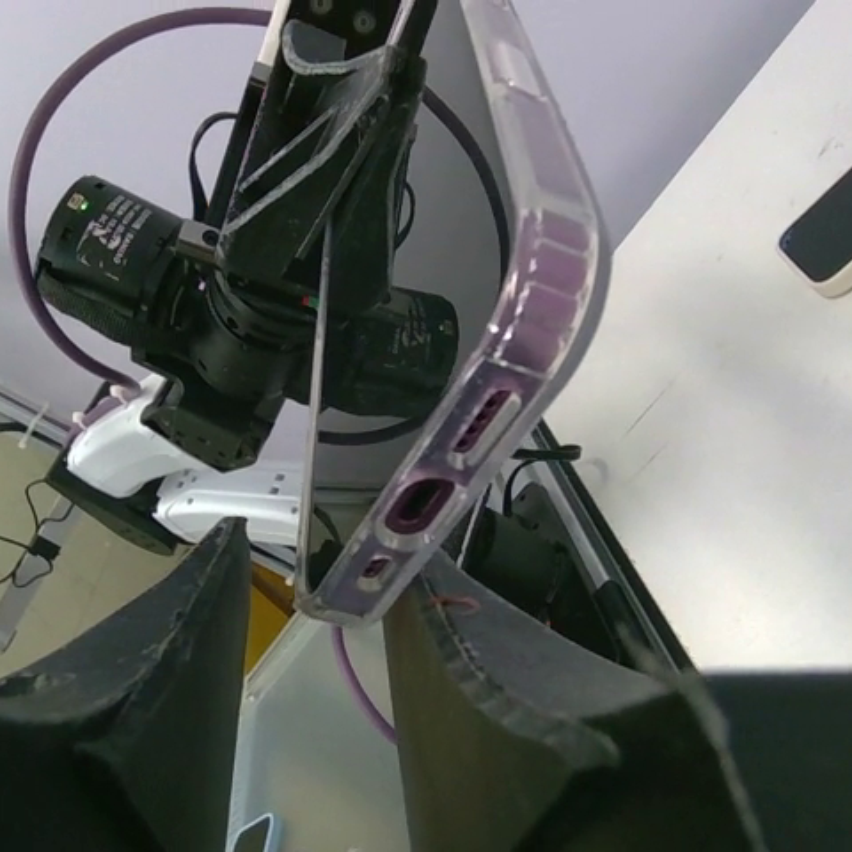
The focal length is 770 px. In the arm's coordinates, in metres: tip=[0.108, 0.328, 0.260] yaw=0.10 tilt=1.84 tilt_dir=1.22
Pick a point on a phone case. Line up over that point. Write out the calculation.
Phone case: at (529, 354)
Spot straight below the gripper: right of the image
Gap right in the image ≈ 0.054 m, ignoring height (the point only appears left of the landing spot because of the viewpoint)
Gap up in the image ≈ -0.058 m
Image right, in the arm's axes = (cos(yaw), sin(yaw)) = (cos(0.10), sin(0.10)) = (0.995, 0.100)
Image up, in the arm's axes = (-sin(yaw), cos(yaw)) = (-0.100, 0.995)
Move = gap right · image right + gap up · image up = 0.054 · (0.995, 0.100) + (-0.058) · (-0.100, 0.995) = (0.060, -0.052) m
Goal = tip + move = (0.108, 0.328) + (0.060, -0.052) = (0.168, 0.276) m
Distance to move = √(0.060² + (-0.052)²) = 0.079 m
Lined up before the move (within 0.02 m)? 0.079 ≥ 0.02, so no
